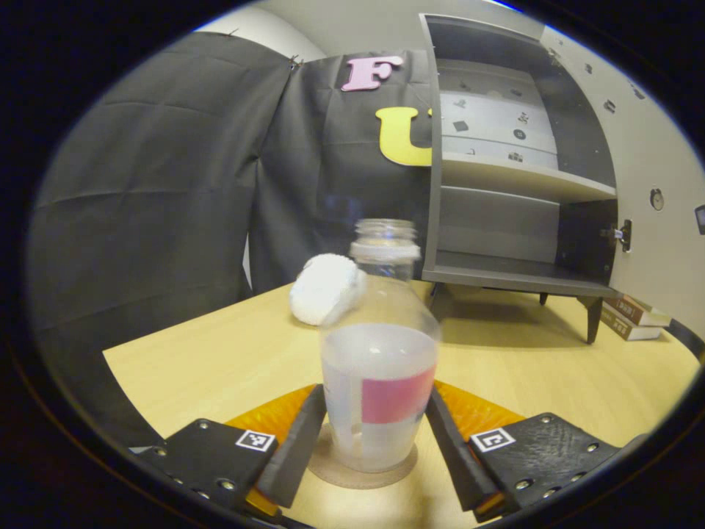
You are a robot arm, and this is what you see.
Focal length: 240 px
Q: Give me the depth of the grey cabinet @ (515, 276).
A: About 31.5 cm
Q: Which is farther away in this picture, the spot at (483, 359) or the spot at (331, 142)?
A: The spot at (331, 142)
Q: depth of the spot at (219, 132) relative to the spot at (522, 275), how much more
A: About 40.2 cm
Q: what depth is the spot at (200, 405) at
A: About 18.9 cm
Q: At what distance from the camera does the spot at (543, 379) appear?
A: About 22.1 cm
Q: What's the distance to the spot at (568, 214) from the camera position?
A: About 40.0 cm
Q: Give the 3D distance separating the spot at (219, 132) and the grey cabinet @ (515, 276).
A: About 112.8 cm
